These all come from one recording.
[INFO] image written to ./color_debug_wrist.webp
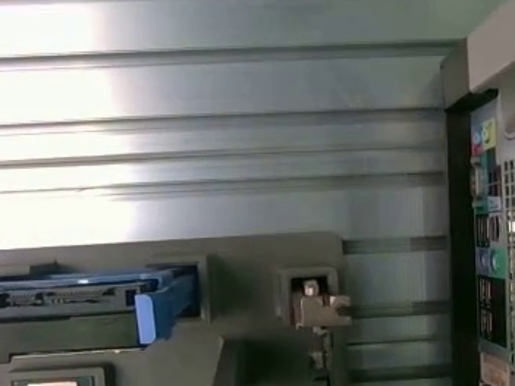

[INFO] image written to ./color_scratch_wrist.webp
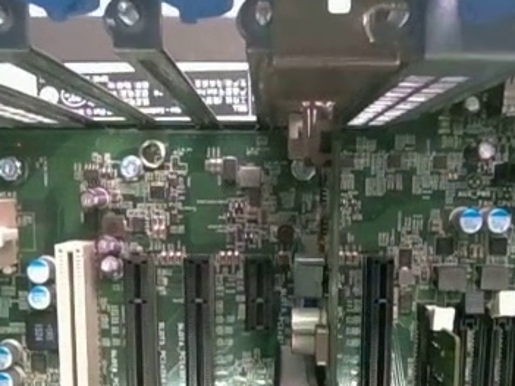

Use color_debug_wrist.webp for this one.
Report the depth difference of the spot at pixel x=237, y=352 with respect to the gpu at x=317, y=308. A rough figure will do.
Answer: around 77 mm
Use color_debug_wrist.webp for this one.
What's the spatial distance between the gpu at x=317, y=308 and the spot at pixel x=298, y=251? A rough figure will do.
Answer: around 125 mm
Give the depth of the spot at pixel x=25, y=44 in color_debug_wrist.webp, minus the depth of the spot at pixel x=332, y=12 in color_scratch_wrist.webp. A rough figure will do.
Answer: 273 mm
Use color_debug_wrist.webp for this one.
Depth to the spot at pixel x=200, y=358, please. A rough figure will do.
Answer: around 340 mm
